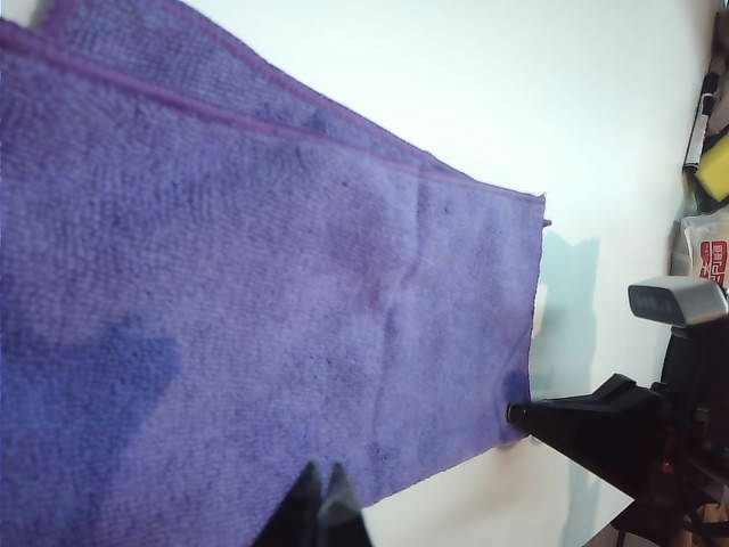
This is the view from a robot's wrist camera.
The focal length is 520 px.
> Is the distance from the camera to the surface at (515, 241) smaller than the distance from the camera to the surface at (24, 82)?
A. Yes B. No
B.
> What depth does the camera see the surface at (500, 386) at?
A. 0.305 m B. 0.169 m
A.
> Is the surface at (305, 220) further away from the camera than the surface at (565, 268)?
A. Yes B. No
B.
